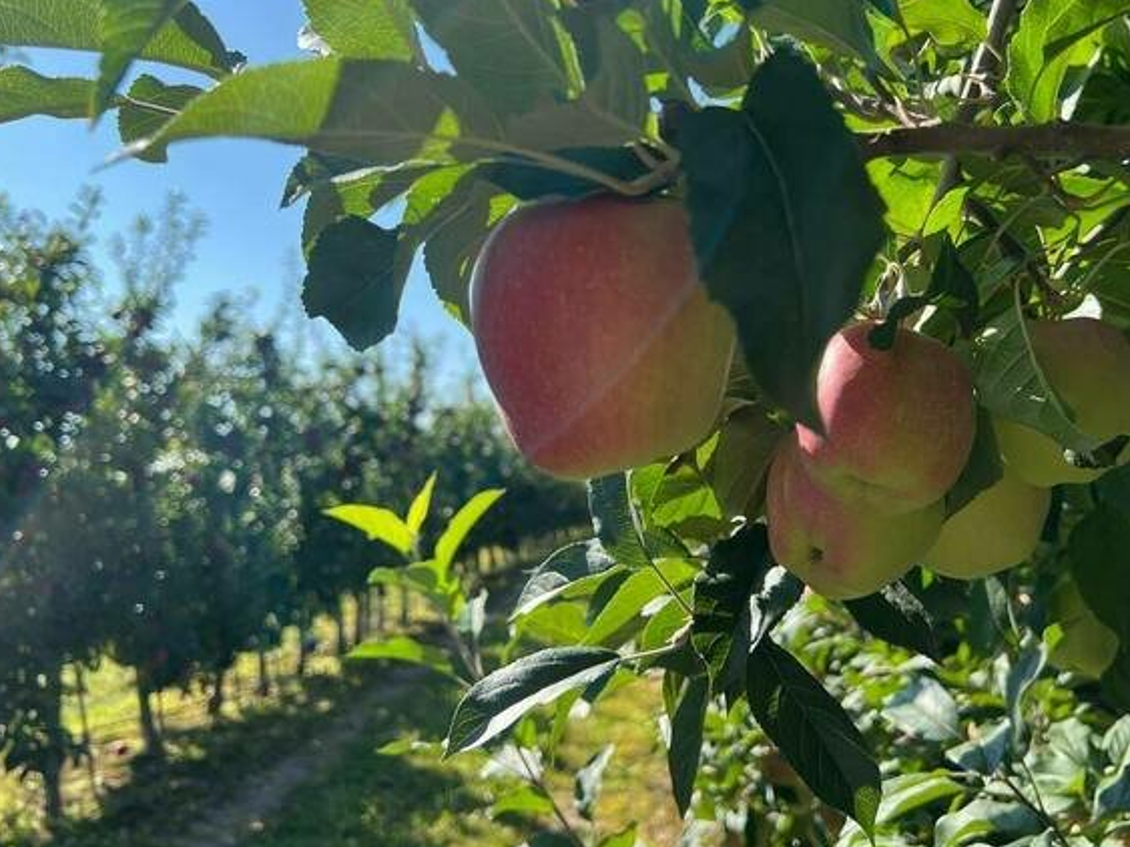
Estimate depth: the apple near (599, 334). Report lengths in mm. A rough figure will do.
516

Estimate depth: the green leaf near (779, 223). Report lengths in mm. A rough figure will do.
426

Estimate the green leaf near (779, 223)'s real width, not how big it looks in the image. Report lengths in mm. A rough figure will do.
48

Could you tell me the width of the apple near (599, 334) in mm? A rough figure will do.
74

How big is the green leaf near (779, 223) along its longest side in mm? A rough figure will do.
92

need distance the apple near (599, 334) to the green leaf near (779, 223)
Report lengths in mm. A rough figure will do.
105

